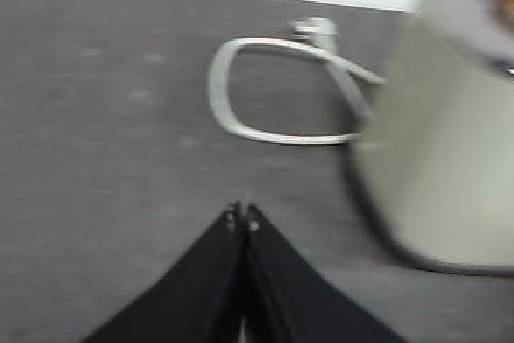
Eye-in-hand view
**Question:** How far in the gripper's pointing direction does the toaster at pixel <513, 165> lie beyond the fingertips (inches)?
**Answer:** 10.0in

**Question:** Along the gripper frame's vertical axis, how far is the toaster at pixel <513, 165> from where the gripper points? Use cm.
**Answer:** 11.3cm down

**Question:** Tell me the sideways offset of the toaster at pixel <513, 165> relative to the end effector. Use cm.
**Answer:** 17.5cm right

